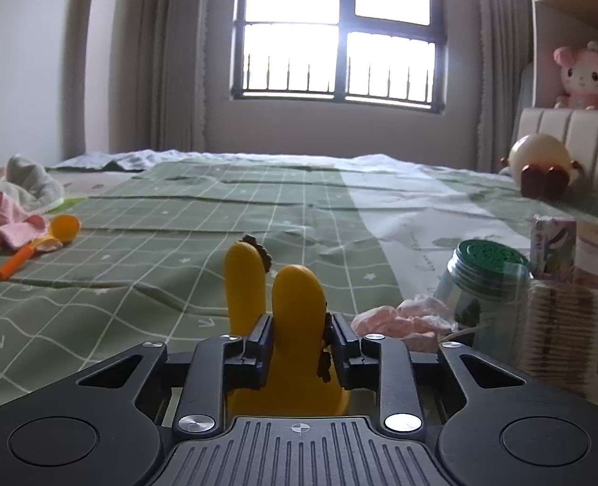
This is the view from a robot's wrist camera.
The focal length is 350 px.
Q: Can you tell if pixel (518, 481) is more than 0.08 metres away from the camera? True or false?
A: false
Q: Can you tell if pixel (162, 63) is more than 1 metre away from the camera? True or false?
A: true
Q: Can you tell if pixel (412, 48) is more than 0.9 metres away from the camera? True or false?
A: true
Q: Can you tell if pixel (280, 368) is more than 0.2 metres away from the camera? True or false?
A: false
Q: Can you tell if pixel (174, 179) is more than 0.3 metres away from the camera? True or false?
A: true
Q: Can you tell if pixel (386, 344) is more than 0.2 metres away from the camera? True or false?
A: false
